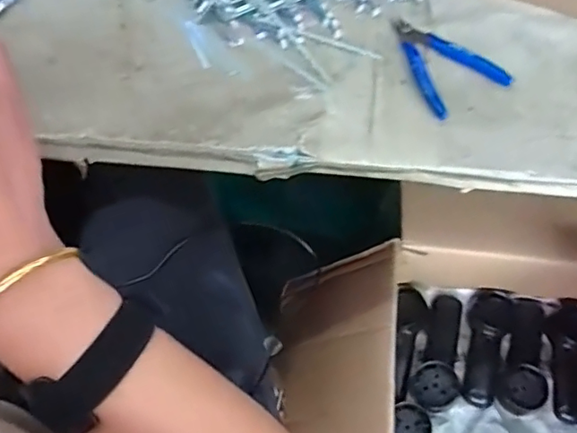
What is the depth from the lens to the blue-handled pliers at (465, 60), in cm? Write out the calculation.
Opposite edges: (396, 21), (445, 119)
True span parallel to the image plane ≈ 10.0 cm
Apparent span = √((445 − 396)² + (119 − 21)²) = 110 px
Focal length ≈ 540 px
Distance = focal length × true span / apparent span = 540 × 10.0 / 110 = 49.1 cm
